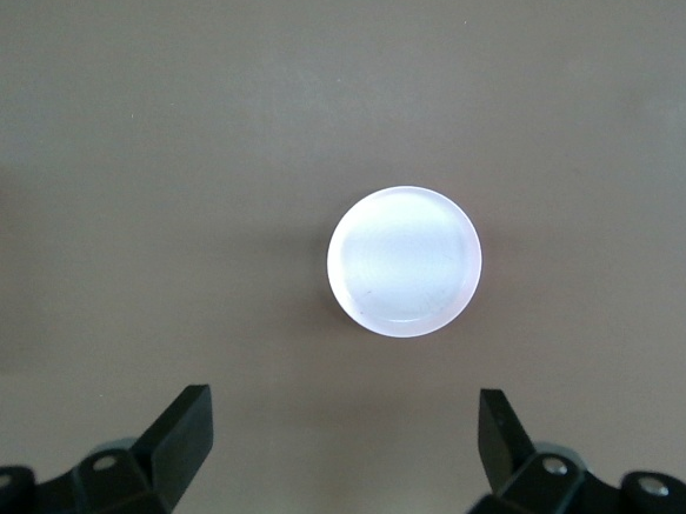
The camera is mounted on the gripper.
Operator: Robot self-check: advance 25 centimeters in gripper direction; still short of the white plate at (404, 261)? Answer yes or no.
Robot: Yes.
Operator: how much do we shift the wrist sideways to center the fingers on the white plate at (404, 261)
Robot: Right: 45 millimeters.
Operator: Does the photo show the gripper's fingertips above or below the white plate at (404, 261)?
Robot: Below.
